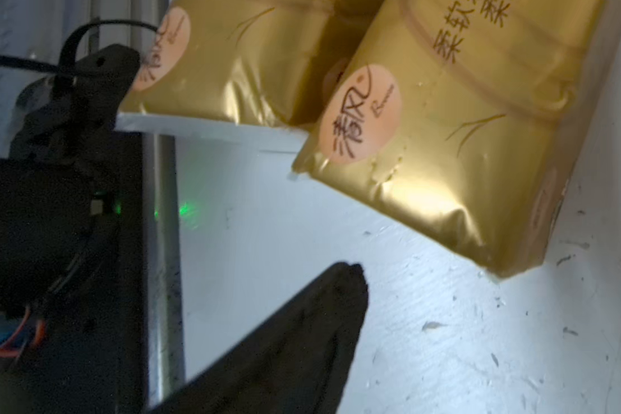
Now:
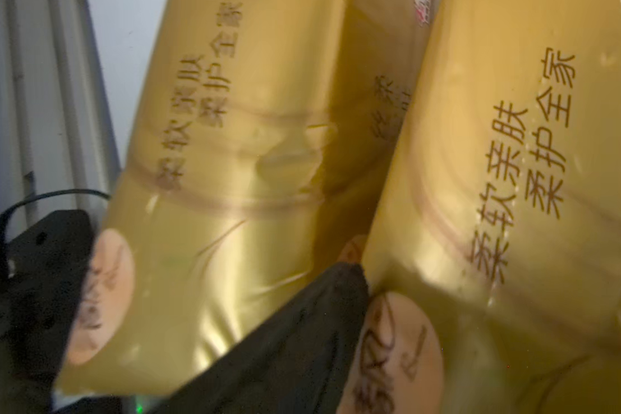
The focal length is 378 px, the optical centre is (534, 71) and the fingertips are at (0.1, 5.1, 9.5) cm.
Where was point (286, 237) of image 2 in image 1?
[303, 27]
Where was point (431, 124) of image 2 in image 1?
out of view
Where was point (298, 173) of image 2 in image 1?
out of view
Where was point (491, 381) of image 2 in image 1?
[432, 122]
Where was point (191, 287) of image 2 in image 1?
[230, 45]
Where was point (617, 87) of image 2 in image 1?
out of view
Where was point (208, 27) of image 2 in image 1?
out of view
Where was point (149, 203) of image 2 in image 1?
out of view
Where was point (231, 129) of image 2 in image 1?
out of view
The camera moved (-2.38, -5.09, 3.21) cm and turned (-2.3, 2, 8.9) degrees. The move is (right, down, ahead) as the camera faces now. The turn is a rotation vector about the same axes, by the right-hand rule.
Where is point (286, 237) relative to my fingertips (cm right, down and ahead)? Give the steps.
Match in image 1: (303, 27)
Lens distortion: small
Without the rotation = (303, 27) rotated by (2.3, -2, -8.9) degrees = (278, 49)
Shift in y = 49 - 237 = -188 px
Pixels from centre = 49 - 71 = -22 px
Depth = (focal length * move down - pixels from centre * move ahead) / shift = (378 * (-5.09) - (-22) * 3.21) / (-188) = (-1924.02 - (-70.62)) / (-188) = -1853.4 / (-188) = 9.9 cm
Right of the camera ~ -6.5 cm
Down from the camera ~ 4.1 cm
From the fingertips = (right, down, depth) - fingertips = (-6.5, 4.1, 9.9) - (0.1, 5.1, 9.5) = (-6.6, -1.0, 0.4) cm
Would the fingertips close on that exact spot? no
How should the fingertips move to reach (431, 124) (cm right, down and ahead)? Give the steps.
Match in image 1: out of view, so can't triangulate
Estimated depth ~ 10.8 cm
Right of the camera = (x - centre x) * depth / focal length = (431 - 534) * 10.8 / 378 = -2.9 cm
Down from the camera = (y - centre y) * depth / focal length = (124 - 71) * 10.8 / 378 = 1.5 cm
From the fingertips = (right, down, depth) - fingertips = (-2.9, 1.5, 10.8) - (0.1, 5.1, 9.5) = (-3.0, -3.6, 1.3) cm
Would the fingertips close on that exact spot? no
